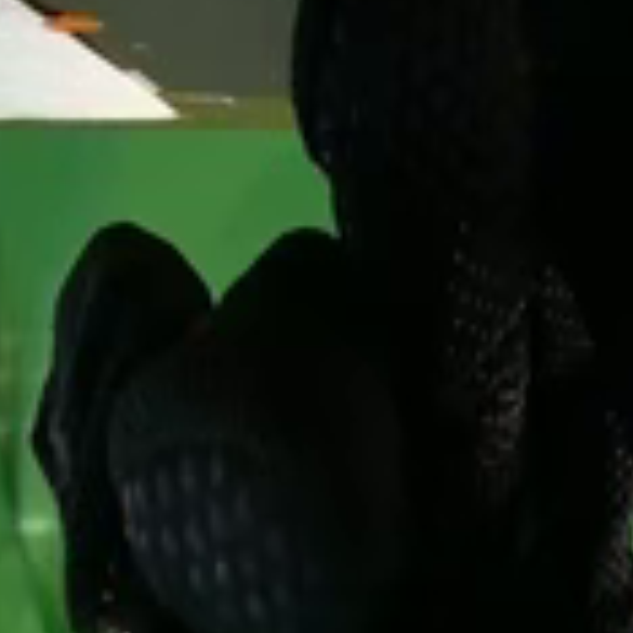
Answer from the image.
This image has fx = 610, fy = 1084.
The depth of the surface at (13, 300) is 1.29m.
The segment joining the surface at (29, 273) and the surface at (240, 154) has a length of 0.43m.
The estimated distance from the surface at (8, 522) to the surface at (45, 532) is 0.07m.
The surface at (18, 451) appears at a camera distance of 1.29m.
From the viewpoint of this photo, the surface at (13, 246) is 1.29m away.
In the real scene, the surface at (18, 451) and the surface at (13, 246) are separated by 0.23m, point to point.
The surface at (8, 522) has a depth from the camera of 1.29m.
